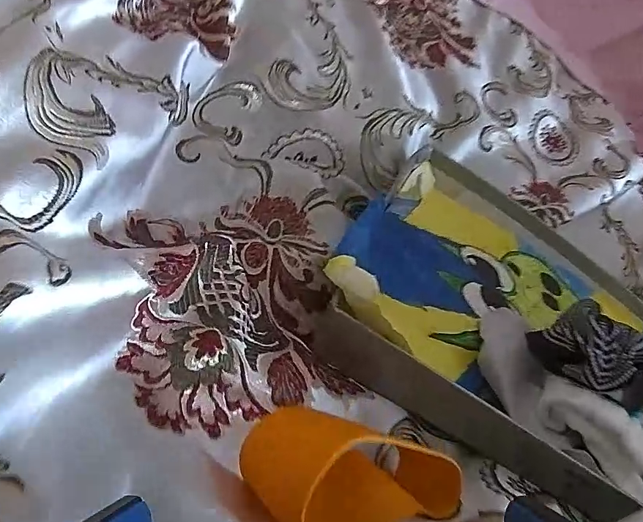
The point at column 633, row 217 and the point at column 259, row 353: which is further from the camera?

The point at column 633, row 217

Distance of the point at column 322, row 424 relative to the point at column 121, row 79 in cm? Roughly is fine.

Approx. 22 cm

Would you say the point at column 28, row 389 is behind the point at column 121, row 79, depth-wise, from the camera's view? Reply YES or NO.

NO

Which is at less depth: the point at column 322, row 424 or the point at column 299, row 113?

The point at column 322, row 424

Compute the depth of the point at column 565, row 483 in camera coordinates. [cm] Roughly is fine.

Approx. 25 cm

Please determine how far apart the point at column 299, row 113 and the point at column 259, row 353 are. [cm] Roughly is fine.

Approx. 23 cm

